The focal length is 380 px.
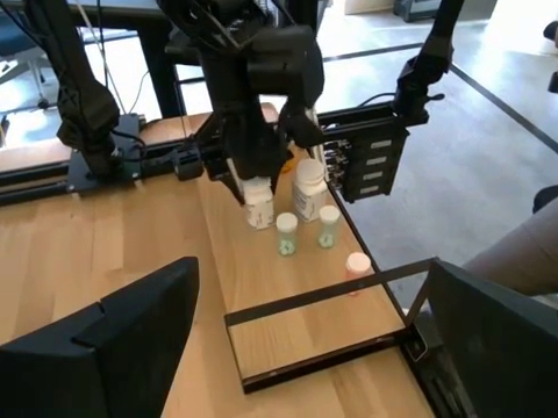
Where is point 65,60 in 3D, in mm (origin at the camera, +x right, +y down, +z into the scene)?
(-292, -203, 512)

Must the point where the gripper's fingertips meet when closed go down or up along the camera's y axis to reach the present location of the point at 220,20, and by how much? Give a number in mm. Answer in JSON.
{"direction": "up", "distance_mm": 201}

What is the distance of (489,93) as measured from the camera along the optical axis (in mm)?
2358

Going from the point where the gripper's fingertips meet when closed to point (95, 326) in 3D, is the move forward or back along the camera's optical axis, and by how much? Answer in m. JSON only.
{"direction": "back", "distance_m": 0.045}

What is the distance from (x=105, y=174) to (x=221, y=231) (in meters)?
0.264

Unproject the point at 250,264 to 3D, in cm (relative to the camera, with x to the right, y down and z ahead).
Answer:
(-3.8, 7.4, 50.3)

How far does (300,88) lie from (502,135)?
2114 millimetres

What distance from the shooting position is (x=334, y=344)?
0.426 metres

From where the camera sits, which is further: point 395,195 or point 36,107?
point 36,107

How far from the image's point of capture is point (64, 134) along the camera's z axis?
23.19 inches

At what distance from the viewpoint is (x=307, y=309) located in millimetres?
456

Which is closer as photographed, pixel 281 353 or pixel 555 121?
pixel 281 353

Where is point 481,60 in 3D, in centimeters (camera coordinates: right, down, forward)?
(144.8, -105.7, 266.8)

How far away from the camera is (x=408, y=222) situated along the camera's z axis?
164.1 centimetres

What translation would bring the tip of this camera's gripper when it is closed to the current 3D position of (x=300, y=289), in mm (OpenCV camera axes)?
(17, 82, 366)

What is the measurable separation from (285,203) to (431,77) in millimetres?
384

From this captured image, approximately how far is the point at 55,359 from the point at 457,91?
274.4 cm

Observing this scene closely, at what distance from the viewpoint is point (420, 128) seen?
2125mm

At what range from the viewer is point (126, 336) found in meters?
0.066

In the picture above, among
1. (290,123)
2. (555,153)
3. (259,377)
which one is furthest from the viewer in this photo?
(555,153)

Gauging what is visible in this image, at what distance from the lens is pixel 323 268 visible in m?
0.495

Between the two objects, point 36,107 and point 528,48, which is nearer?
point 36,107

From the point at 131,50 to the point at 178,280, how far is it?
3.154 metres

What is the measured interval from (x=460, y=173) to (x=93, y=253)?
1.771 metres

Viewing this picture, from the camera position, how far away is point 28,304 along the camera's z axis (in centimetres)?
51.5

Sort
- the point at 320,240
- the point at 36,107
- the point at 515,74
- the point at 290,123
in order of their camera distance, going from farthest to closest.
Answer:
the point at 515,74 → the point at 36,107 → the point at 320,240 → the point at 290,123

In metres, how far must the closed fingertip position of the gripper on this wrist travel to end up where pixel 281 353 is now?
0.341
